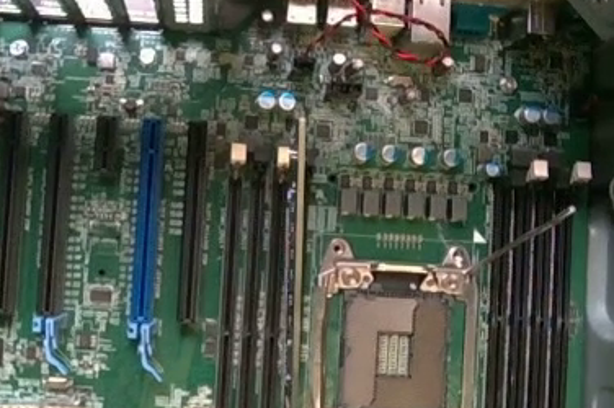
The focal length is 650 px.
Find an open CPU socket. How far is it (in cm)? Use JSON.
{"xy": [394, 356], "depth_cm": 29.6}
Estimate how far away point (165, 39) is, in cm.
29.8
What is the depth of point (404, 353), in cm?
29.7
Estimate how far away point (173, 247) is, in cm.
29.3
